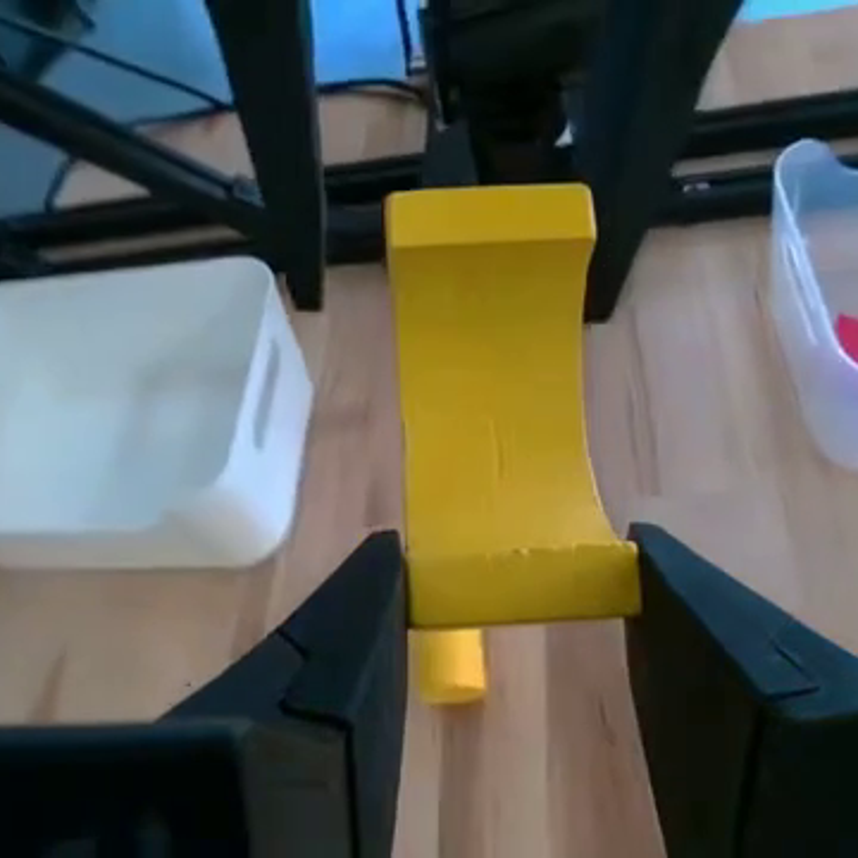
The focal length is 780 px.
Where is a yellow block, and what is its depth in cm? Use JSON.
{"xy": [518, 551], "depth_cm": 9.6}
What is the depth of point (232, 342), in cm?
43.8
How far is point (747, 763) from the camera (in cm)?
6.5
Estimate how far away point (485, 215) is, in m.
0.111
